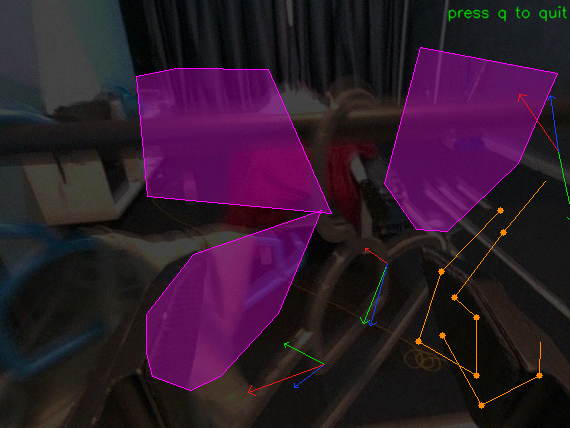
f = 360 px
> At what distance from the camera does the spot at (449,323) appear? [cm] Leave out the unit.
9.4
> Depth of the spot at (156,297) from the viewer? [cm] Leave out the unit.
8.3
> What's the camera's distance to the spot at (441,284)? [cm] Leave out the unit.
9.8
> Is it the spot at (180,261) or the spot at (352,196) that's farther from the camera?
spot at (352,196)
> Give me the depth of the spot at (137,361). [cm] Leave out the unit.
6.8
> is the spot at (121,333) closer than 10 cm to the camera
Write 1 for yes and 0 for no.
1
